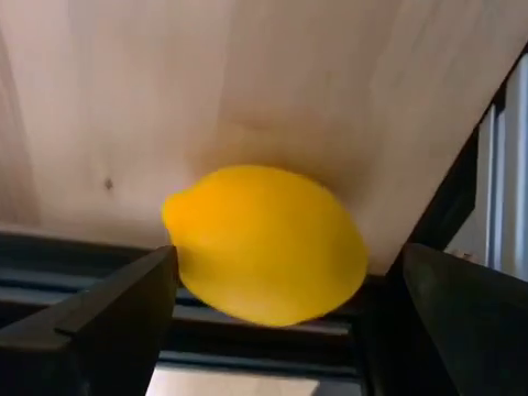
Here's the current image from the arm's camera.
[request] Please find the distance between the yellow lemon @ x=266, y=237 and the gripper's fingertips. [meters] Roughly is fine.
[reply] Looks like 0.01 m.
